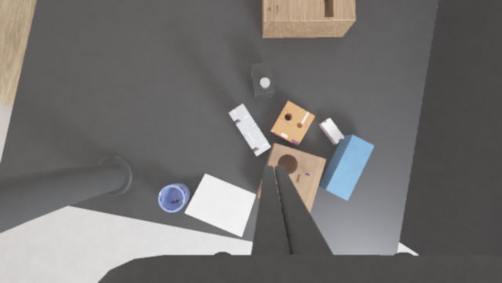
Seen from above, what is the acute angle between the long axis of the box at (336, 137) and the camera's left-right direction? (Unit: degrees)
54
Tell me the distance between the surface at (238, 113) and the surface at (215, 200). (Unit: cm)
21.2
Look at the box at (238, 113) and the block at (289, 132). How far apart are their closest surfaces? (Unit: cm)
2.8
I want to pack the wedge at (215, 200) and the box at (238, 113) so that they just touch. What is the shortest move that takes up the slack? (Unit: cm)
8.8
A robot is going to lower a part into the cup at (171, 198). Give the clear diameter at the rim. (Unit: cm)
5.1
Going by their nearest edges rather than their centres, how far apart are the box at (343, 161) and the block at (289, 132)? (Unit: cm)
8.5
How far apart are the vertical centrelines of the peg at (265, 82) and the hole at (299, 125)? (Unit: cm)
11.8
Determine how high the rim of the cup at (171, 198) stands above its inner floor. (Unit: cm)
3.8
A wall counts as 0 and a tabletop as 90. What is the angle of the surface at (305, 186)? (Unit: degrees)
90
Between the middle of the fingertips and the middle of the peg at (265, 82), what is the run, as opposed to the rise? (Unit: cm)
15.2
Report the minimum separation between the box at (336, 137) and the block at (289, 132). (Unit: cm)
2.3
